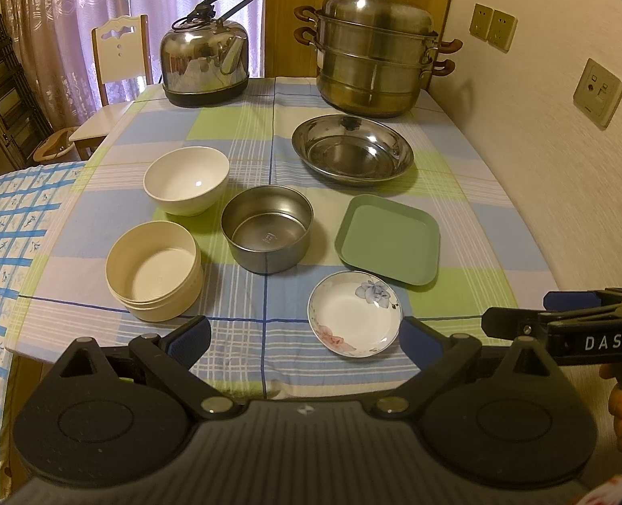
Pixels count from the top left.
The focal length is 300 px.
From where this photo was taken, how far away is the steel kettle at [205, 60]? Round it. Close to 53 centimeters.
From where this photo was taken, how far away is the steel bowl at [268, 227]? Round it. Close to 40 centimeters.
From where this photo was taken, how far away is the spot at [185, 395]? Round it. Close to 6 centimeters.
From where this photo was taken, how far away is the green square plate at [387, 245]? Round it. Close to 39 centimeters.
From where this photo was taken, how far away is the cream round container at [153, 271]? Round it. Close to 34 centimeters.
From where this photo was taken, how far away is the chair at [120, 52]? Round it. Close to 110 centimeters.
